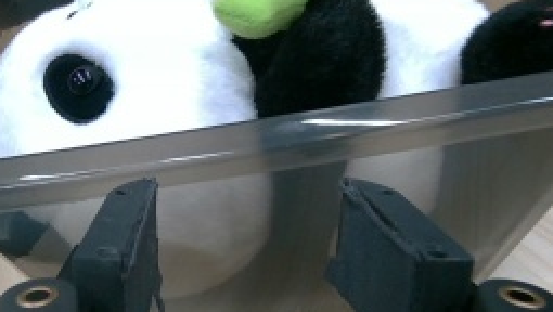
I need to know: is point [148, 50] nearer the camera than the box wall located at [237, 141] is? (yes/no)
=> No.
Please report the distance between the lens and the panda located at [129, 66]. Answer in cm.
=> About 15.1 cm from the camera.
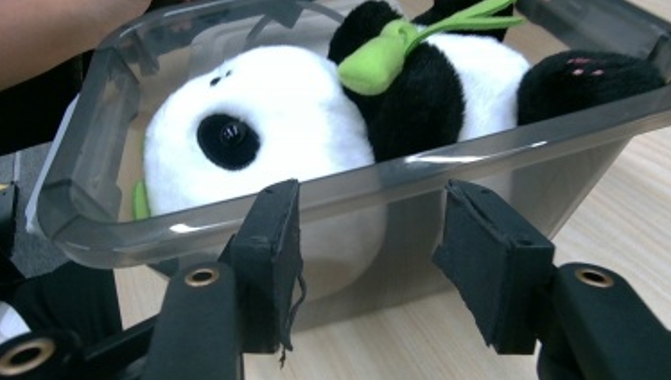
I need to know: is point [372, 106] nearer the camera than point [530, 13] is? (yes/no)
=> Yes.
Please report the distance between the lens and point [327, 248]. Answer in cm.
=> About 16.0 cm from the camera.
